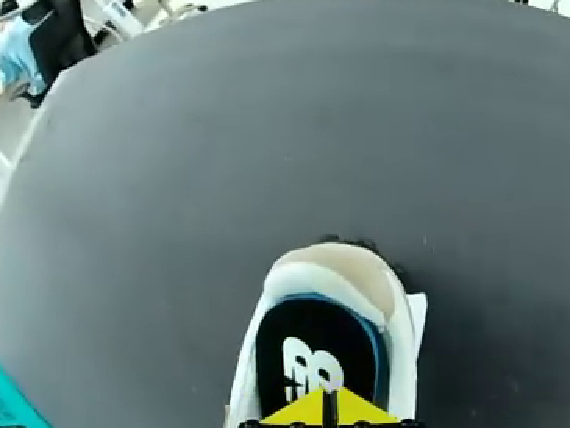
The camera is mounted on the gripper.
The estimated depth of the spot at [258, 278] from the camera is 10.0 in.
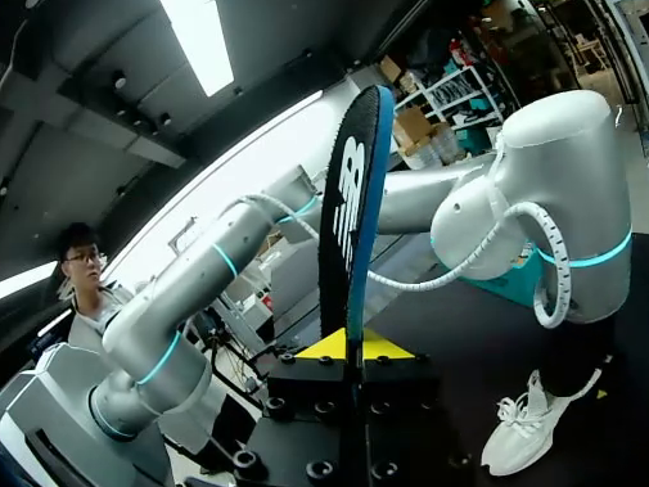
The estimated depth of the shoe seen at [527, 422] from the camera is 9.9 in.
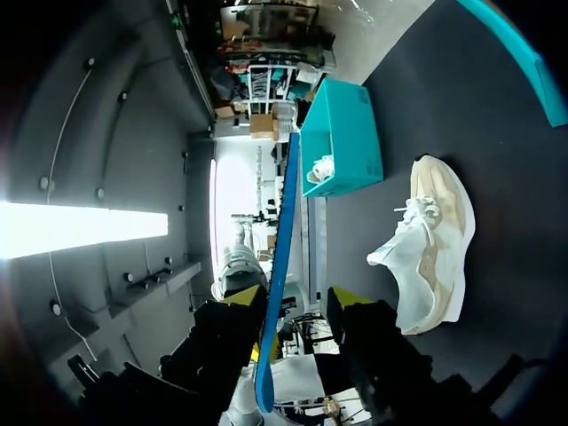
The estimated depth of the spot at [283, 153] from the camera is 138.2 in.
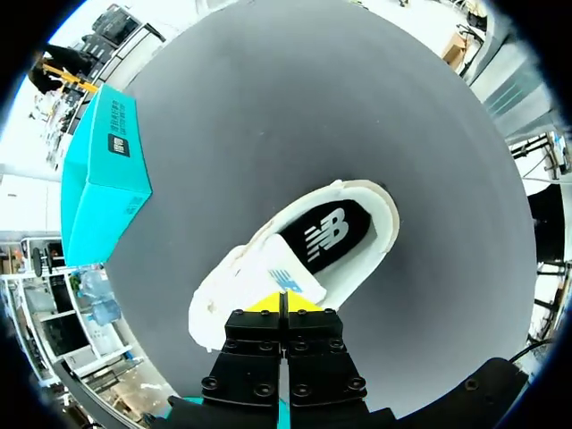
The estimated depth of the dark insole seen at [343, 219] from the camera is 6.9 in.
